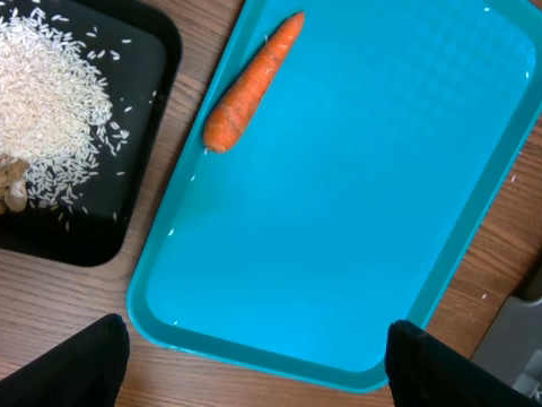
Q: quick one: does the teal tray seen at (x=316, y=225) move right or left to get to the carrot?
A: left
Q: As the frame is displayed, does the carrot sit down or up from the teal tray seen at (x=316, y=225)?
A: up
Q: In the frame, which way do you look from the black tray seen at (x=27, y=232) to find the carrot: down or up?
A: up
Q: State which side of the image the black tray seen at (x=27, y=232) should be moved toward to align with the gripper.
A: right
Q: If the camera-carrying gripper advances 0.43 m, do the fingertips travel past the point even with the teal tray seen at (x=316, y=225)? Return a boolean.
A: true
